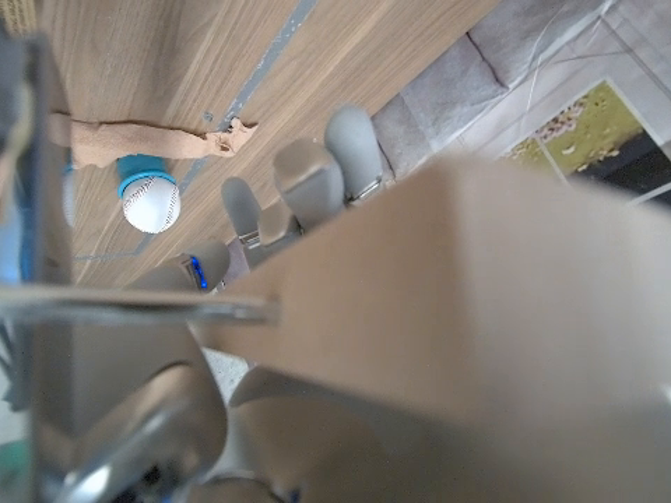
Q1. What's the depth to the point at column 531, row 45? Tell me briefly.
A1. Looks like 45.0 cm.

Q2. I want to know how far the point at column 213, row 102 is from the camera. Answer in a sentence.
A2. Its depth is about 37.7 cm.

Q3. Now find how far the point at column 115, row 64 is from the point at column 290, row 62. Tell me briefly.
A3. Looks like 19.3 cm.

Q4. quick check: the point at column 290, row 62 or the point at column 115, row 64 closer to cam? Answer in a sentence.
A4. The nearer one is the point at column 115, row 64.

